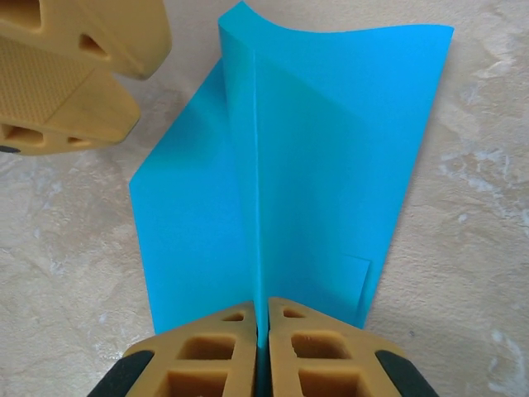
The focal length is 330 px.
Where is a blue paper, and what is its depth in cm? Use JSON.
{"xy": [269, 193], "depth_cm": 11.5}
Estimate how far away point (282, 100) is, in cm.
13.2
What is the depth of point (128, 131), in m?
0.104
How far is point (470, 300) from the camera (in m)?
0.089
